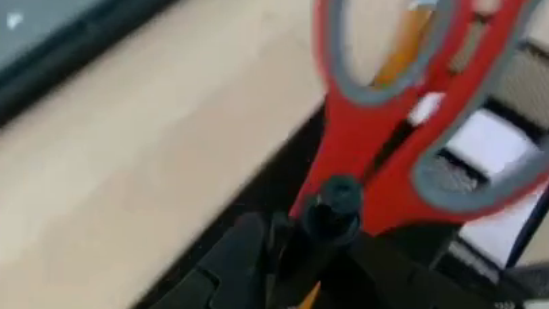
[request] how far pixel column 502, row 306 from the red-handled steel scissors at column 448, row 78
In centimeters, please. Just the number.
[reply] 11.5
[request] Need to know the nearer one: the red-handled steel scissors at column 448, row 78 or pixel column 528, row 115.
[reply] red-handled steel scissors at column 448, row 78
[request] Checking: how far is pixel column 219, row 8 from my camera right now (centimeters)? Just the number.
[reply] 27.0
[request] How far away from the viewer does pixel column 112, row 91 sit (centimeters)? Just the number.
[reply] 24.4
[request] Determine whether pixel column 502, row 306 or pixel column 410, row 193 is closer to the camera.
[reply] pixel column 410, row 193
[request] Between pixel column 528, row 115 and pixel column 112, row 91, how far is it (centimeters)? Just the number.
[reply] 22.6
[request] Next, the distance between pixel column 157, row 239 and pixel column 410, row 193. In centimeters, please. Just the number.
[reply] 13.7
